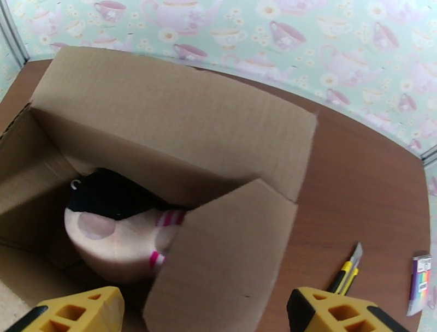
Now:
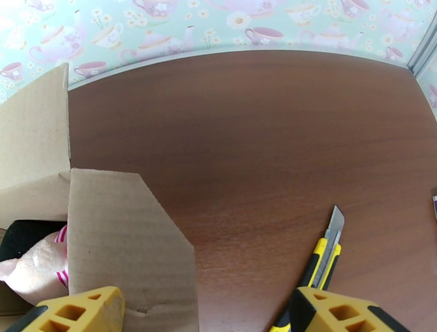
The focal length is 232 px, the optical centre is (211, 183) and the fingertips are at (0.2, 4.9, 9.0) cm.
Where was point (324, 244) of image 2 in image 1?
[349, 265]
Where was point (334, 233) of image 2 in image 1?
[355, 260]
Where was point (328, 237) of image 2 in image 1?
[352, 261]
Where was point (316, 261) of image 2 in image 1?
[342, 275]
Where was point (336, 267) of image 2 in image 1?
[351, 284]
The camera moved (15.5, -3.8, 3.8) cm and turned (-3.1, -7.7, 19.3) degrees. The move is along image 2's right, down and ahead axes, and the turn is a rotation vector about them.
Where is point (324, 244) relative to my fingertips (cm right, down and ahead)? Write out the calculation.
Match in image 1: (349, 265)
Lens distortion: too large to triangulate
Depth by eye: about 22.0 cm
Right of the camera: about 12.2 cm
Down from the camera: about 6.6 cm
Offset = (right, down, depth) - fingertips = (12.2, 6.6, 22.0) - (0.2, 4.9, 9.0) = (12.0, 1.7, 13.0) cm
If I closed now, would that point be between the fingertips? no
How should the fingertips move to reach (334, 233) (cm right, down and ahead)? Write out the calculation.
Match in image 1: (355, 260)
Lens distortion: too large to triangulate
Depth by eye: about 22.5 cm
Right of the camera: about 13.7 cm
Down from the camera: about 5.6 cm
Offset = (right, down, depth) - fingertips = (13.7, 5.6, 22.5) - (0.2, 4.9, 9.0) = (13.5, 0.7, 13.5) cm
If I closed now, would that point be between the fingertips? no
